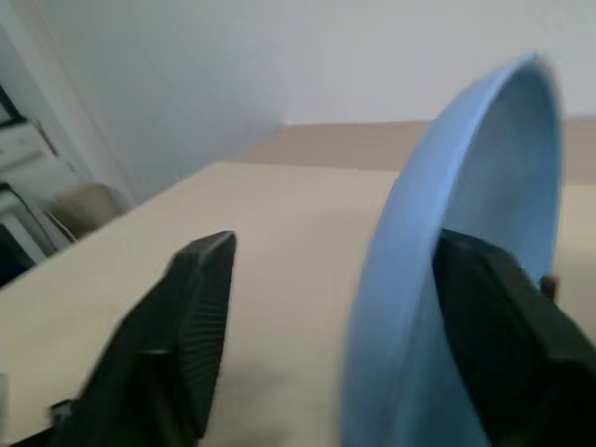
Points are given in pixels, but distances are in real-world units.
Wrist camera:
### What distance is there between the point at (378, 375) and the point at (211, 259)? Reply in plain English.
The direct distance between the point at (378, 375) and the point at (211, 259) works out to 1.6 inches.

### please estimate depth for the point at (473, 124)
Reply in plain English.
The point at (473, 124) appears at a camera distance of 3.4 inches.

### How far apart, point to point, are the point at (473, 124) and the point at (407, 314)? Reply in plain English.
The actual distance between the point at (473, 124) and the point at (407, 314) is close to 1.9 inches.

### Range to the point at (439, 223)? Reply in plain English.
The point at (439, 223) has a depth from the camera of 3.1 inches.

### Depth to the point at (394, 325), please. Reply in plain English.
The estimated depth of the point at (394, 325) from the camera is 2.9 inches.

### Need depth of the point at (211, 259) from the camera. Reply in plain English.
The point at (211, 259) has a depth from the camera of 3.1 inches.

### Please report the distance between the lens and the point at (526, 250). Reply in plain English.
The scene depth at the point at (526, 250) is 7.6 inches.

